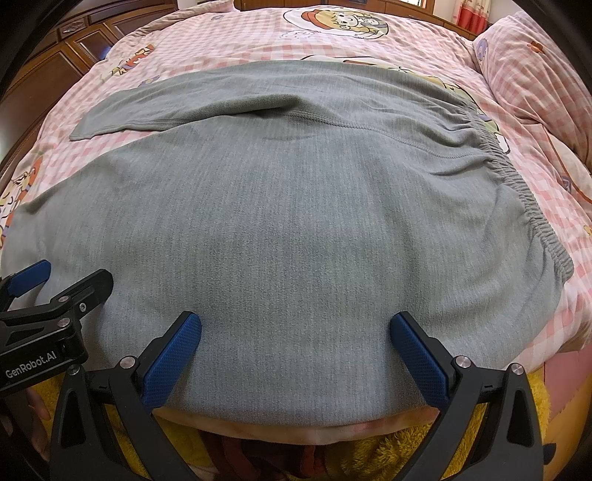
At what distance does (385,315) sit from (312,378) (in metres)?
0.042

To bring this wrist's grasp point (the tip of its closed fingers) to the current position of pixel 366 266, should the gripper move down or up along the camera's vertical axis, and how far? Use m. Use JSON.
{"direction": "up", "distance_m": 0.029}

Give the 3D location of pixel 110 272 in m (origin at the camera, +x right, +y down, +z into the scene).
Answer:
(-0.110, 0.014, 0.100)

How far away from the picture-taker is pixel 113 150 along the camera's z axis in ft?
0.447

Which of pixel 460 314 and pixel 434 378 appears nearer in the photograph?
pixel 434 378

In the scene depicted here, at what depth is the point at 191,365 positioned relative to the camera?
0.086 meters

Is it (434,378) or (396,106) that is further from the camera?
(396,106)

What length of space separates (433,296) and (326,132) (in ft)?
0.381

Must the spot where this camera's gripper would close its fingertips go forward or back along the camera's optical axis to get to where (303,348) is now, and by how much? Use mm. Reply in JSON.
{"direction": "back", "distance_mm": 39}

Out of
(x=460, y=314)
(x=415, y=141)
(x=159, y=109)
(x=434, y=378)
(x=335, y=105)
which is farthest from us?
(x=159, y=109)

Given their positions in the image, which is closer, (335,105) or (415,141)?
(415,141)

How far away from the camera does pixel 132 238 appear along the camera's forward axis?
105mm

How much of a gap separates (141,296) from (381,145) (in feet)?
0.537

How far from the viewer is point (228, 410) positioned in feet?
0.263

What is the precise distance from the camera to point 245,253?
10.1 cm

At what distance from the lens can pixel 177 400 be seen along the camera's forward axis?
8.0 cm

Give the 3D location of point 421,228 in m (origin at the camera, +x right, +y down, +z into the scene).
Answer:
(0.064, -0.011, 0.104)

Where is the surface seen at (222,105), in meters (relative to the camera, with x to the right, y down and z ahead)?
(-0.060, -0.117, 0.152)

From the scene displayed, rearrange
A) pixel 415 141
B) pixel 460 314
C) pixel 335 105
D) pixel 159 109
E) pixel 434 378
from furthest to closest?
1. pixel 159 109
2. pixel 335 105
3. pixel 415 141
4. pixel 460 314
5. pixel 434 378

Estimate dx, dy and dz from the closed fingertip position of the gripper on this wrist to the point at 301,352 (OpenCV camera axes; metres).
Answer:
(0.001, 0.007, -0.040)

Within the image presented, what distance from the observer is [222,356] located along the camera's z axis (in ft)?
0.291

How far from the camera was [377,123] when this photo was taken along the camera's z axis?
0.525ft

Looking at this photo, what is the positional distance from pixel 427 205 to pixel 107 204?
0.677ft

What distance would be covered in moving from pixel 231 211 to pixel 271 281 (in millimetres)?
41

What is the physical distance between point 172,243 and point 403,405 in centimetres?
13.8

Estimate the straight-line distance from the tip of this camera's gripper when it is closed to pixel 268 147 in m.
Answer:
0.101

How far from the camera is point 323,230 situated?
0.343 ft
